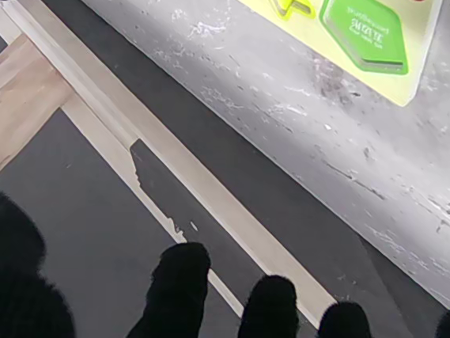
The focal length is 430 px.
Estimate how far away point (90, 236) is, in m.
0.554
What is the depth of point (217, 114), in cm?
46.5
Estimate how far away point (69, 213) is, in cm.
56.9
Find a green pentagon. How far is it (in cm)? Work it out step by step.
Position in the image: (362, 26)
Edges: (321, 8), (407, 56)
Size in pixels = √((407 − 321)² + (56 − 8)²) = 98 px
Physical size ≈ 4.4 cm
Distance = focal length × physical size / size in pixels = 430 × 4.4 / 98 = 19.3 cm
